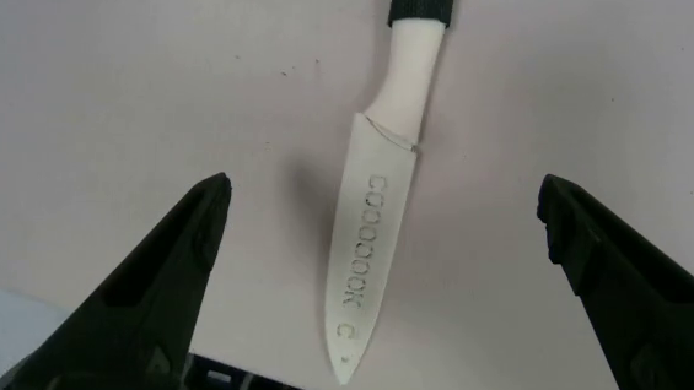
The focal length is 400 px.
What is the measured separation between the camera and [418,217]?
15.0cm

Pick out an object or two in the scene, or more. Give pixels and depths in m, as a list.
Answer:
- white blade [364,263]: 0.150 m

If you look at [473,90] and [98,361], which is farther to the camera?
[473,90]

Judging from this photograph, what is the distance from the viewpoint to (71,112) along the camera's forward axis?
0.14m

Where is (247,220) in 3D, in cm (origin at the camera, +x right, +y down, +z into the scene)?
(-3.7, 1.0, 15.0)

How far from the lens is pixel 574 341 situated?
15.9cm

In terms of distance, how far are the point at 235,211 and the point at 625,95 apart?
0.15 meters

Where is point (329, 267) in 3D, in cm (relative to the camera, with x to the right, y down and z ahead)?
(-0.6, 2.8, 15.2)

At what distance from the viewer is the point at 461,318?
160 millimetres

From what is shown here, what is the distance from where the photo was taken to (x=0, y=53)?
0.465ft

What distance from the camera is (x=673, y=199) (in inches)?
5.70

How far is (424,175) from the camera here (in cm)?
14.6

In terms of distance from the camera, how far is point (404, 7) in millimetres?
131

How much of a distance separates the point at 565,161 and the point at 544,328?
6.8 centimetres

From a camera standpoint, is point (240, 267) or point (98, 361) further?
point (240, 267)

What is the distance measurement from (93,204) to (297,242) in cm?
7.6

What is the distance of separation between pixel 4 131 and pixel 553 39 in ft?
0.64

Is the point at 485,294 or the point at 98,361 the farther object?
the point at 485,294
